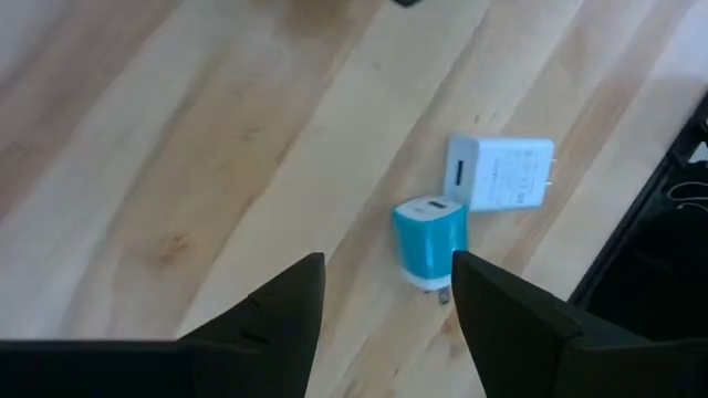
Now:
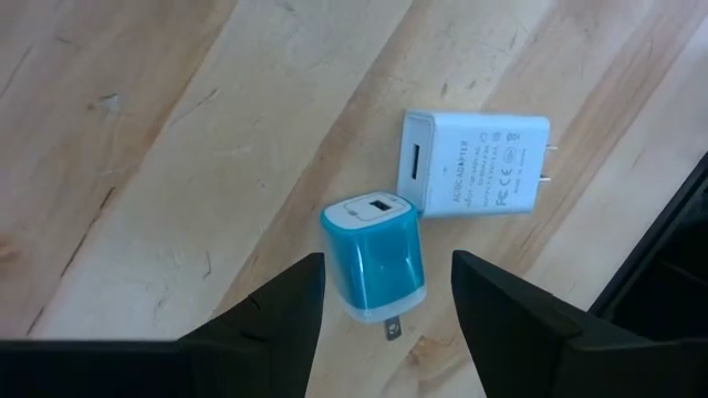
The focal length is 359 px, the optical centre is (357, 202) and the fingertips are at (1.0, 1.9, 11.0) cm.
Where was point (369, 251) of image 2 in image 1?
[435, 236]
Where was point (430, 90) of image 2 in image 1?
[467, 120]
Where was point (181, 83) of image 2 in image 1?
[303, 120]
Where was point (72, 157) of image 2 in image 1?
[229, 174]
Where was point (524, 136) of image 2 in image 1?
[536, 153]
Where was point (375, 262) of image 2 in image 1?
[438, 244]
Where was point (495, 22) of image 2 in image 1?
[510, 71]
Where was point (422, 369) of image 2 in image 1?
[453, 335]
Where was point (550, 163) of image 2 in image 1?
[552, 171]
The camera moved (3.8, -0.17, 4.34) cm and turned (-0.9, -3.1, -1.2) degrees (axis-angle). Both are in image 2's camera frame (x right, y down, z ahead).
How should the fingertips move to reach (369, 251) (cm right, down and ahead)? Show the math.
In image 1: (435, 236)
Lens distortion: small
With the camera's turn undone = (435, 236) rotated by (0.9, 3.1, 1.2) degrees = (455, 233)
Parallax in x = 455 - 369 = 86 px
Pixels from centre = 455 - 357 = 98 px
Depth = (focal length × move right - pixels from centre × move ahead) / parallax = (359 × 3.8 - 98 × 4.34) / 86 = (1364.2 - 425.32) / 86 = 938.88 / 86 = 10.9 cm
Right of the camera = (x - centre x) × depth / focal length = (369 - 357) × 10.9 / 359 = 0.4 cm
Down from the camera = (y - centre y) × depth / focal length = (251 - 202) × 10.9 / 359 = 1.5 cm
From the fingertips = (right, down, depth) - fingertips = (0.4, 1.5, 10.9) - (1.0, 1.9, 11.0) = (-0.6, -0.4, -0.1) cm
If I closed now, would that point be between the fingertips? yes
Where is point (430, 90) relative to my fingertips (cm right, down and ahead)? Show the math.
In image 1: (467, 120)
Lens distortion: small
With the camera's turn undone = (467, 120) rotated by (0.9, 3.1, 1.2) degrees = (491, 115)
Parallax in x = 491 - 430 = 61 px
Pixels from centre = 491 - 357 = 134 px
Depth = (focal length × move right - pixels from centre × move ahead) / parallax = (359 × 3.8 - 134 × 4.34) / 61 = (1364.2 - 581.56) / 61 = 782.64 / 61 = 12.8 cm
Right of the camera = (x - centre x) × depth / focal length = (430 - 357) × 12.8 / 359 = 2.6 cm
Down from the camera = (y - centre y) × depth / focal length = (90 - 202) × 12.8 / 359 = -4.0 cm
From the fingertips = (right, down, depth) - fingertips = (2.6, -4.0, 12.8) - (1.0, 1.9, 11.0) = (1.6, -5.9, 1.8) cm
If I closed now, would that point be between the fingertips? no
